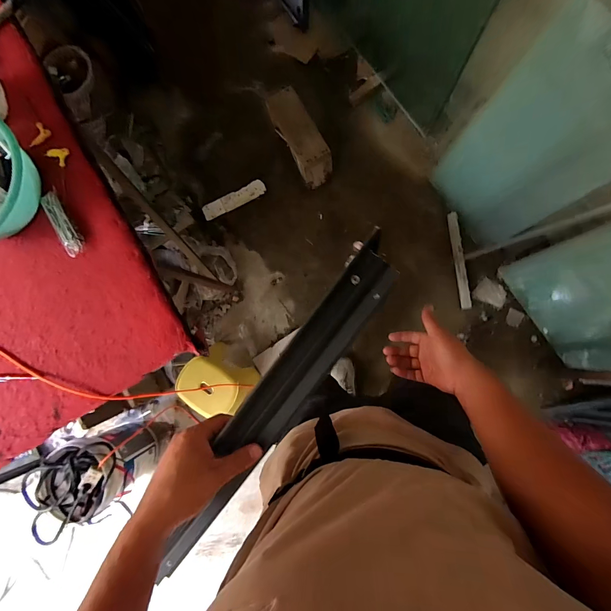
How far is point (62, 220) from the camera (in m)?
0.743
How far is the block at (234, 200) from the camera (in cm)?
159.1
